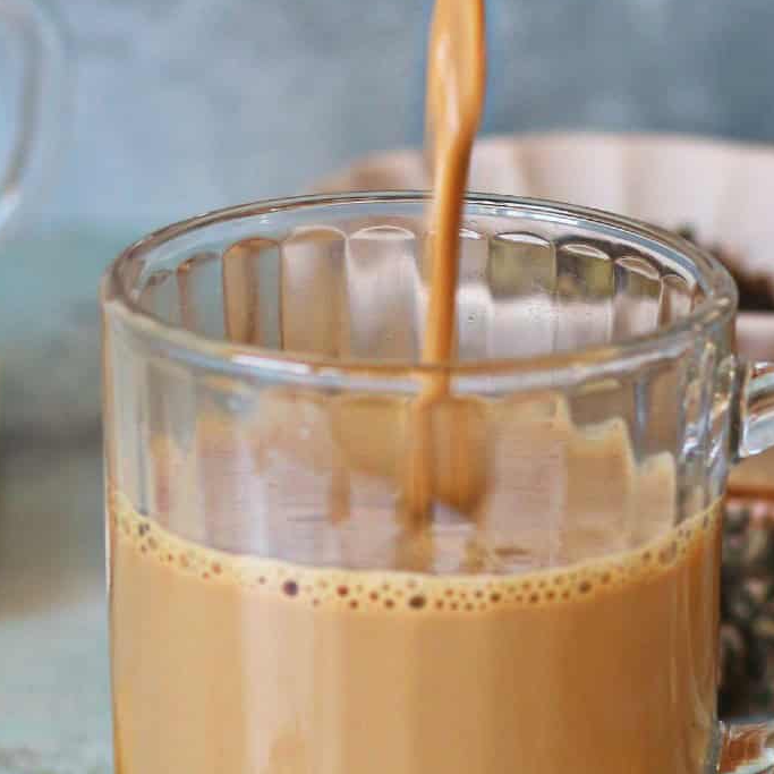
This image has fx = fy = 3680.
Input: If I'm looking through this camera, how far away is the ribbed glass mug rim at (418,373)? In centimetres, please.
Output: 42.0
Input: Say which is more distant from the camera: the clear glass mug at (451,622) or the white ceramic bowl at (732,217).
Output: white ceramic bowl
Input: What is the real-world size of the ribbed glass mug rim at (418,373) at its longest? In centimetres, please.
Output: 7.5
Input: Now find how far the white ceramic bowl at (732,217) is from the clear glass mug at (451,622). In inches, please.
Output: 11.0
